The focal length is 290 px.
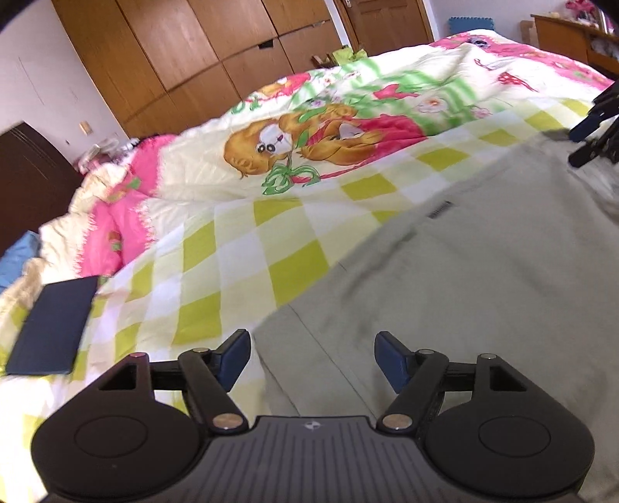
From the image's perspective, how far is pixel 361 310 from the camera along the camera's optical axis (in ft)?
0.667

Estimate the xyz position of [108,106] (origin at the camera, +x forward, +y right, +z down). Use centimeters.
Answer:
(145.7, -148.0, -116.0)

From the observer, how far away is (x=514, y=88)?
1.202ft

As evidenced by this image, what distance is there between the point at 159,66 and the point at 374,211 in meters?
2.059

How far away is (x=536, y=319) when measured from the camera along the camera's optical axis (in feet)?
0.468

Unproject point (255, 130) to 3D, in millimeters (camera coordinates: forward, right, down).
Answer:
(519, -108, -267)

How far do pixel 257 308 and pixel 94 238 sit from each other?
0.487m

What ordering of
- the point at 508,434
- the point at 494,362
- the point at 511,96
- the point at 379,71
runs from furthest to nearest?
the point at 379,71
the point at 511,96
the point at 494,362
the point at 508,434

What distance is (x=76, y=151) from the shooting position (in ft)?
3.492

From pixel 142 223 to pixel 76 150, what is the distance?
1.279 m

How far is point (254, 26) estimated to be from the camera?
1.395 meters

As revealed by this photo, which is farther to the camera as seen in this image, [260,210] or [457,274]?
[260,210]

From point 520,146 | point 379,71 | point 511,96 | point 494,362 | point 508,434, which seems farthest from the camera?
point 379,71

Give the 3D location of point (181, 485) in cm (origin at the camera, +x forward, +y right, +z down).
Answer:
(3.7, -2.3, 4.0)

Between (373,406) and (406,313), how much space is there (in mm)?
68

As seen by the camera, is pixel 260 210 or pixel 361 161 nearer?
pixel 260 210

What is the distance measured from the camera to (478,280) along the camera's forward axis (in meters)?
0.176

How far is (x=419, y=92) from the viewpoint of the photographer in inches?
18.57

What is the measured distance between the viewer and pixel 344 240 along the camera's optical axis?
0.800 ft

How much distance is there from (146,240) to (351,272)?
355mm

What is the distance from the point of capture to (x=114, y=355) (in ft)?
0.856

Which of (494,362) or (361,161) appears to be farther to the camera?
(361,161)

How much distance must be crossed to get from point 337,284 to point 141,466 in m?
0.195
